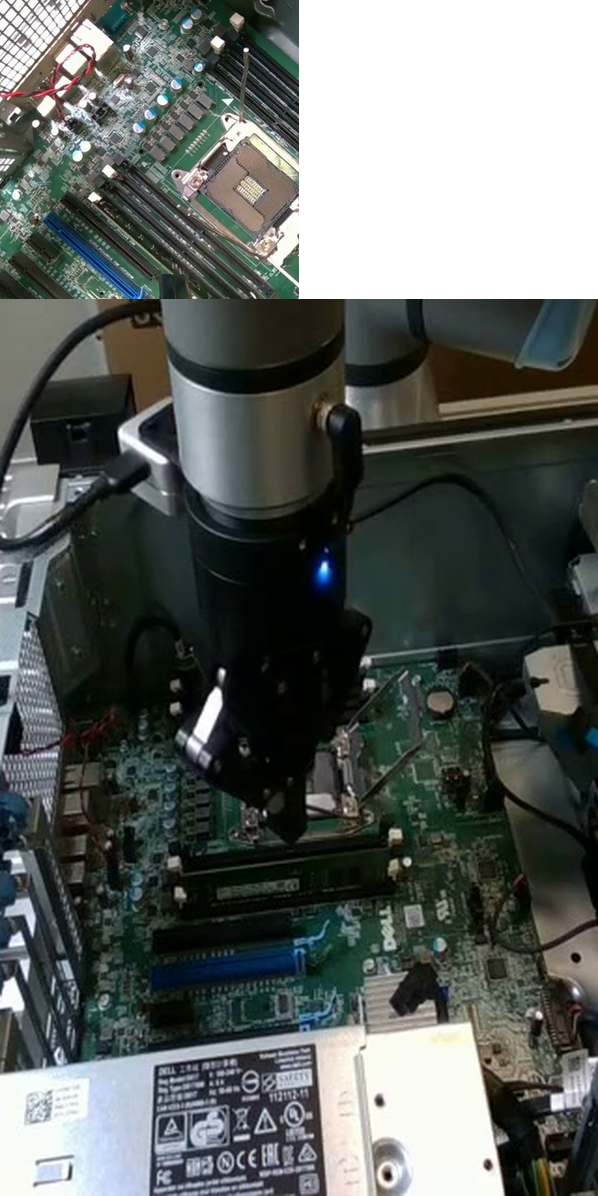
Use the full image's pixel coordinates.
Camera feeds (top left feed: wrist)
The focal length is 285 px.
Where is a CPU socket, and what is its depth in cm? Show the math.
Position in the image: (249, 187)
Edge pixels: (220, 162), (280, 215)
Span in pixels = sqrt((280 - 220)^2 + (215 - 162)^2) = 80 px
True span: about 6.0 cm
Depth = focal length * true span / span in pixels = 285 * 6.0 / 80 = 21.4 cm
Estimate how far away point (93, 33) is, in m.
0.184
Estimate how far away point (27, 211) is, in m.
0.220
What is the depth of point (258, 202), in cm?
21.0
